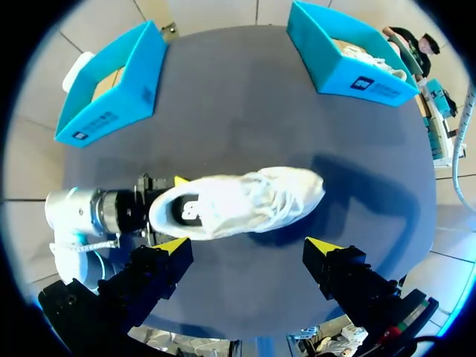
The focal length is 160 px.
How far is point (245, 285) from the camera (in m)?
0.290
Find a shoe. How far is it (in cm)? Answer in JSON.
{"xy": [238, 204], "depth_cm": 21.2}
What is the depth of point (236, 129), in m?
0.306
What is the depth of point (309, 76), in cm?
31.6
